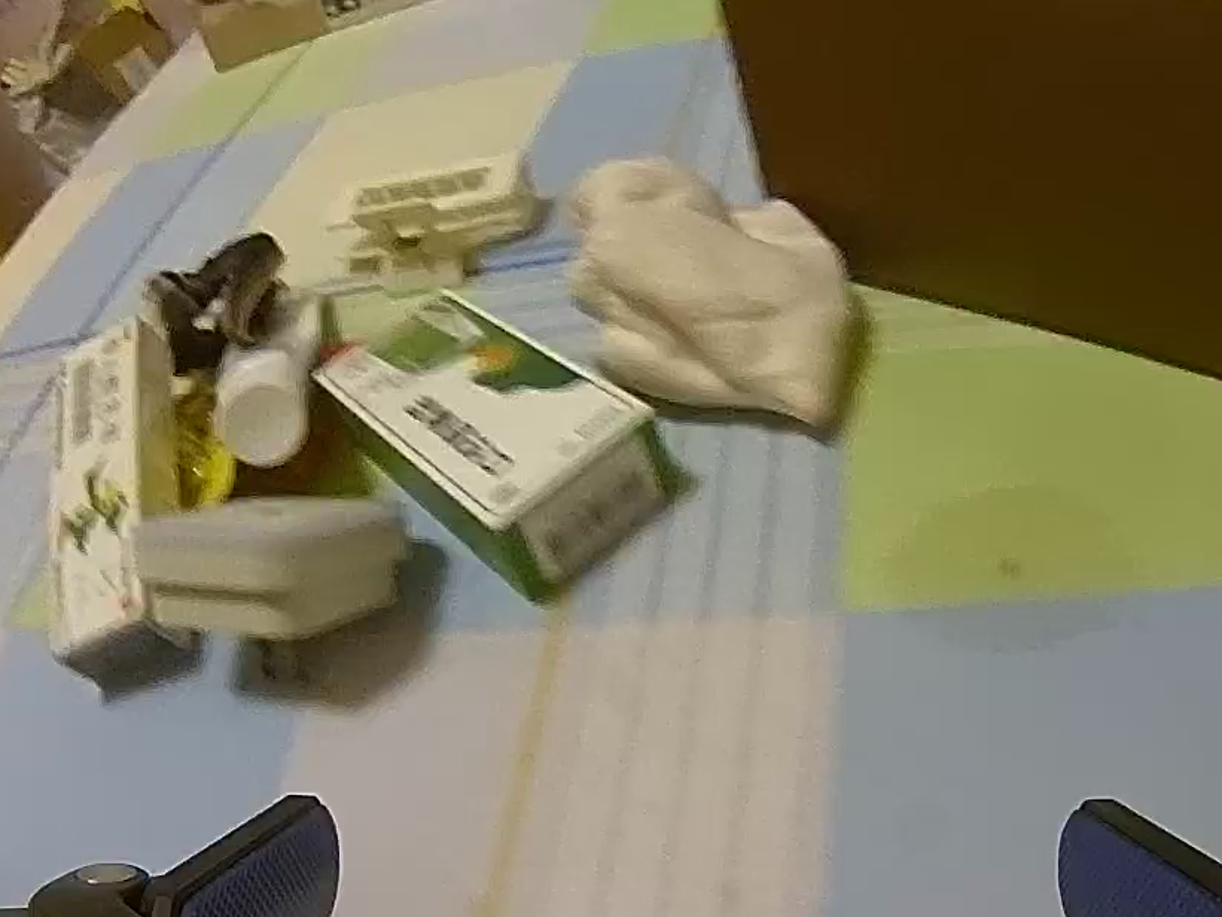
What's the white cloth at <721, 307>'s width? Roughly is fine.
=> 8 centimetres
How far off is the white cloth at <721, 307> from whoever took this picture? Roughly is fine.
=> 31 centimetres
